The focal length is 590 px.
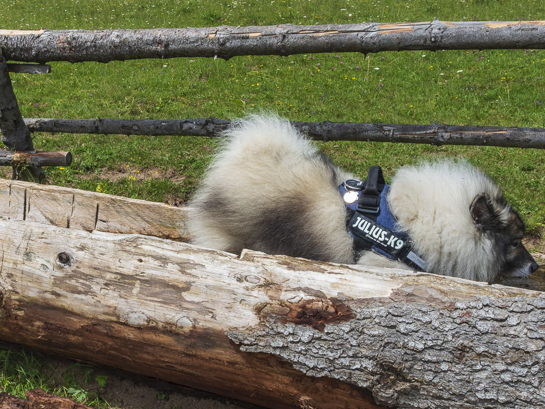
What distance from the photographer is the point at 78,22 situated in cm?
1190

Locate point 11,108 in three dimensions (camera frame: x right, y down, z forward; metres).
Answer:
(-2.14, -0.80, 4.57)

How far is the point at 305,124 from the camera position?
15.3 feet

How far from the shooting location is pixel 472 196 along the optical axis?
3.54 m

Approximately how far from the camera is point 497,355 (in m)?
2.48

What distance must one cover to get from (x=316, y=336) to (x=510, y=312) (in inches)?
30.9

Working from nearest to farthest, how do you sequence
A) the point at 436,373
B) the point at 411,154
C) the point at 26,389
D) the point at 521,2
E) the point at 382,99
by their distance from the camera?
the point at 436,373 → the point at 26,389 → the point at 411,154 → the point at 382,99 → the point at 521,2

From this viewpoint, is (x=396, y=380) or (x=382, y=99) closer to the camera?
(x=396, y=380)

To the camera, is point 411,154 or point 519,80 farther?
point 519,80

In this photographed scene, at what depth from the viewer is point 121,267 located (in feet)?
8.81

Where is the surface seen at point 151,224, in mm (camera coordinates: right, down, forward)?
(-827, 137, 3901)

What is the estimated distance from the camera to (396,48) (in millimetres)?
4129

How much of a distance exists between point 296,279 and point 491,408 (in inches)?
35.6

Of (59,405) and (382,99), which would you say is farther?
(382,99)

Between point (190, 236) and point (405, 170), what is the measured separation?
53.3 inches

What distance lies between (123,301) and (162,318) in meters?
0.20

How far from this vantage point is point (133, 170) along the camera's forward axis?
604 centimetres

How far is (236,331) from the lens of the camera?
2540 mm

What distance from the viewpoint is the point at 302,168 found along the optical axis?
3.56 m

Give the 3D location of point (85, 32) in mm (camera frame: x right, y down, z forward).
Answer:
(-1394, -1282, 4248)

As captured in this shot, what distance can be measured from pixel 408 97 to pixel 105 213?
543 centimetres

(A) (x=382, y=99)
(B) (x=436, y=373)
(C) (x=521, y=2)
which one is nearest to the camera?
(B) (x=436, y=373)

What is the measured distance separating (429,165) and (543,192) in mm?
2704
